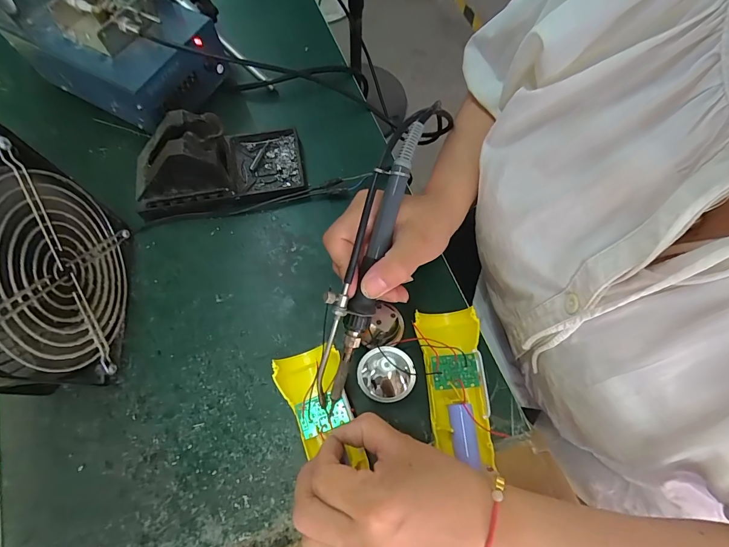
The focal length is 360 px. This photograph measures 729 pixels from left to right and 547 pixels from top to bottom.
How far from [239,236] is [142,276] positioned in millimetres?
90

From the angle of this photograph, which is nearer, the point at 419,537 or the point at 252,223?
the point at 419,537

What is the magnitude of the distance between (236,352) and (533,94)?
288 mm

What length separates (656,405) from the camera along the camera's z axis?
0.674 ft

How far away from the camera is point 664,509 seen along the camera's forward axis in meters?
0.308

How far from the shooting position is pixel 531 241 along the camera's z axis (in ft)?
0.820

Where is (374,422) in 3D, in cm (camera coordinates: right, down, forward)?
(0.6, 9.8, 24.2)

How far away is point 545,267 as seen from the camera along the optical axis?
24.7 cm

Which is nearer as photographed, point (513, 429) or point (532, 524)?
point (532, 524)

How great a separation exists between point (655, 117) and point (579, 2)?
6.9cm

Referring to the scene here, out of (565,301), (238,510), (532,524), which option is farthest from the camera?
(238,510)

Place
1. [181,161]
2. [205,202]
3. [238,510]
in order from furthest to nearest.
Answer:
[205,202] > [181,161] > [238,510]

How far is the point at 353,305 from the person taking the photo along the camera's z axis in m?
0.250

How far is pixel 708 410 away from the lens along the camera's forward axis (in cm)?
18.5

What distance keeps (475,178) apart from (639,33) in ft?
0.433

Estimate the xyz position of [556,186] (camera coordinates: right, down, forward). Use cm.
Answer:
(12.0, -5.4, 22.8)

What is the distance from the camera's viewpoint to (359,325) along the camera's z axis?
9.80 inches

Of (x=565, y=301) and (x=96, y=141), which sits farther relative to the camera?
(x=96, y=141)

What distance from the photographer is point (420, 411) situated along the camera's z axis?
28.8cm

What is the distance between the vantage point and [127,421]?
0.284 m

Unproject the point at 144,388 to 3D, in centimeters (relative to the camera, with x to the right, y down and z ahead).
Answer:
(-17.6, 9.2, 29.2)

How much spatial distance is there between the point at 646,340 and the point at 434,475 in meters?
0.136

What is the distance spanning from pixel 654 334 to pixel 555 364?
79 millimetres
